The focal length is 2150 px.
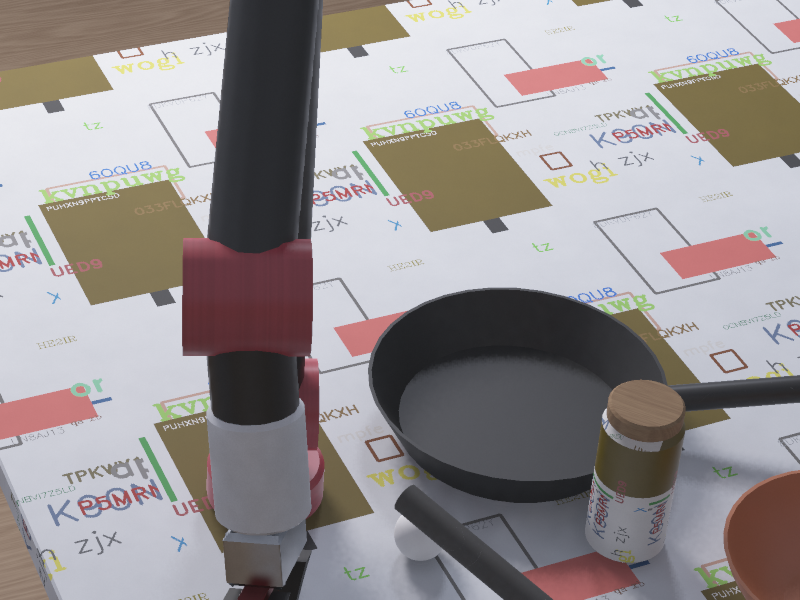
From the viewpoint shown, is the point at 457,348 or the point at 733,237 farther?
the point at 733,237

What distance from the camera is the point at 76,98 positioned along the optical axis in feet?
6.828

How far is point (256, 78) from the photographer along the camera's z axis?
48.92 inches

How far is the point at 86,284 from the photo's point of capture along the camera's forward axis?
6.071ft

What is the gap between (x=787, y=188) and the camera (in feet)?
6.663

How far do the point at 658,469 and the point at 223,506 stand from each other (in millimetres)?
402

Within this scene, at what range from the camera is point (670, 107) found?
6.995 ft

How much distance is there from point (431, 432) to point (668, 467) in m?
0.232

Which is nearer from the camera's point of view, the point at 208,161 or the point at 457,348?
the point at 457,348

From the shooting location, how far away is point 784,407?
177.5 centimetres

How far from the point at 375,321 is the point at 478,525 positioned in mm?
258

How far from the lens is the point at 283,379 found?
4.101ft

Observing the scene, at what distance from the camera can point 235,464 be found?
1261mm

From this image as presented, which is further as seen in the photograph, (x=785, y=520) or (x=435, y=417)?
(x=435, y=417)

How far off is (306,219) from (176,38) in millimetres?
2408

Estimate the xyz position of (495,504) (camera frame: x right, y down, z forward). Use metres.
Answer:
(0.074, 0.158, 1.662)

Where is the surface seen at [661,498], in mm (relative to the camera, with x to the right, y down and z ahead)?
(192, 146, 1579)
